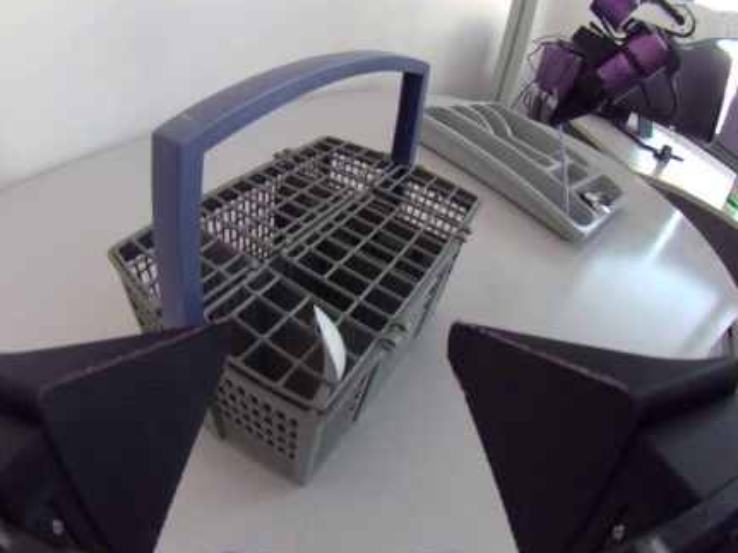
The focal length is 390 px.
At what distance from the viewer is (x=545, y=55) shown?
4.044 feet

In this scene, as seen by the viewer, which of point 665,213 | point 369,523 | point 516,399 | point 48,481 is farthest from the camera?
point 665,213

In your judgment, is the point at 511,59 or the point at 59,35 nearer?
the point at 59,35

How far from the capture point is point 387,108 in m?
0.760

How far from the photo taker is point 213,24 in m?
0.492

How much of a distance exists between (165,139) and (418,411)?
9.75 inches

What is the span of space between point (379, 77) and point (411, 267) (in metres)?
0.835

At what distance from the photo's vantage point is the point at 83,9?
1.045ft

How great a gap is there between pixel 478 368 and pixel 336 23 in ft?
2.632

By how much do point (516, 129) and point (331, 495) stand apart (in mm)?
769

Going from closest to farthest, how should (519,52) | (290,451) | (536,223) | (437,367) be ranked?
(290,451) → (437,367) → (536,223) → (519,52)

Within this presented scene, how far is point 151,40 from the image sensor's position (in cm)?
43.2

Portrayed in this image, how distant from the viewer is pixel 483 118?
0.672 m

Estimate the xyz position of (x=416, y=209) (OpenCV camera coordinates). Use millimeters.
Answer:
(33, -45, 261)

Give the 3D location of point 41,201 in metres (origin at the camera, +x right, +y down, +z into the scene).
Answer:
(-0.418, -0.085, 0.361)

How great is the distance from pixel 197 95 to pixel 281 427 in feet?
1.939

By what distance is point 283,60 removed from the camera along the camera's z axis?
64.5 cm

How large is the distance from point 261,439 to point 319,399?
79 mm

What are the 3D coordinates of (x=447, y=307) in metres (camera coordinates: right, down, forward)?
(0.075, 0.030, 0.365)

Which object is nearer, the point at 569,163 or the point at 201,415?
the point at 201,415

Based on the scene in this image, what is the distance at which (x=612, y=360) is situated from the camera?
61 millimetres

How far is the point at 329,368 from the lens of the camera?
15.2cm

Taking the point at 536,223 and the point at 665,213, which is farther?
the point at 665,213
